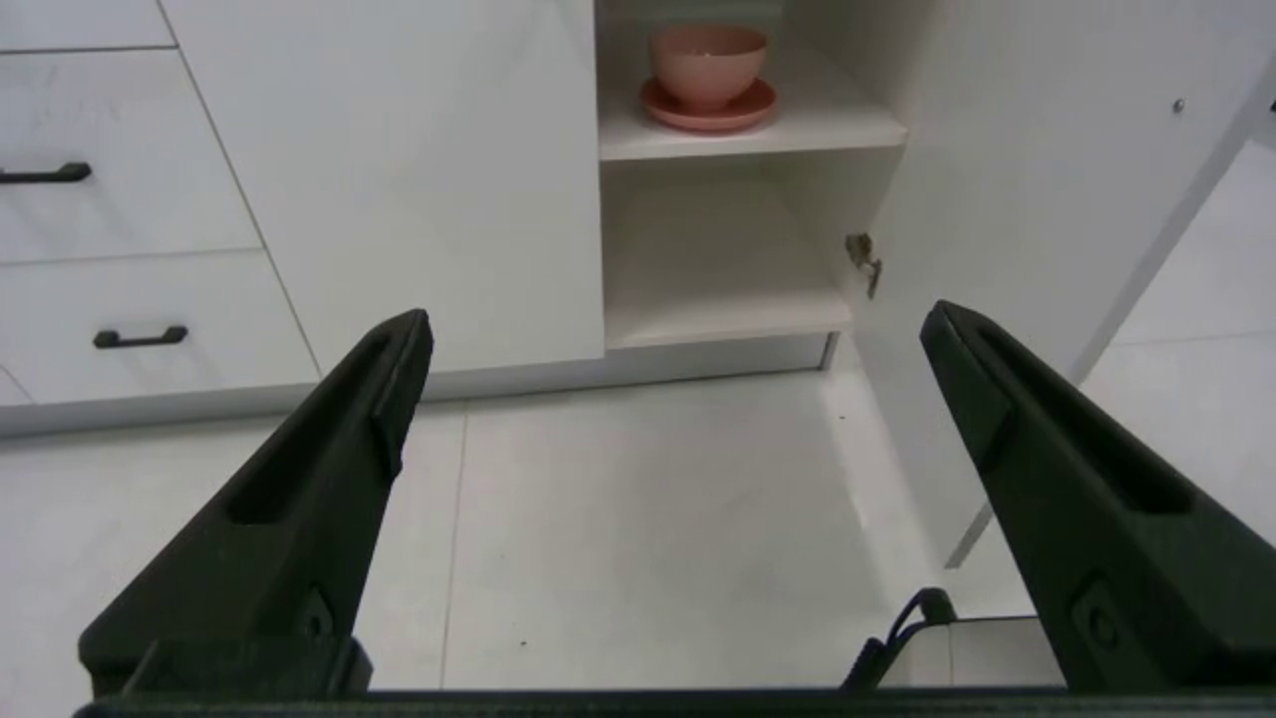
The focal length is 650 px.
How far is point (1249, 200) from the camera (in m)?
1.400
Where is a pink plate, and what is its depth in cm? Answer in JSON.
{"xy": [746, 110], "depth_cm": 77.1}
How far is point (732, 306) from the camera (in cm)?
97.4
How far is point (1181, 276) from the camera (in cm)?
121.1
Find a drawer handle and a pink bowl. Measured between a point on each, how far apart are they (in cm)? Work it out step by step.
Drawer handle: pixel (108, 340), depth ≈ 78.4 cm
Pink bowl: pixel (714, 70), depth ≈ 74.6 cm
Gap in the image plane ≈ 79.6 cm
Depth gap = 78.4 - 74.6 = 3.8 cm
Total distance = √(gap in the image plane² + depth gap²) = √(79.6² + 3.8²) = 79.7 cm
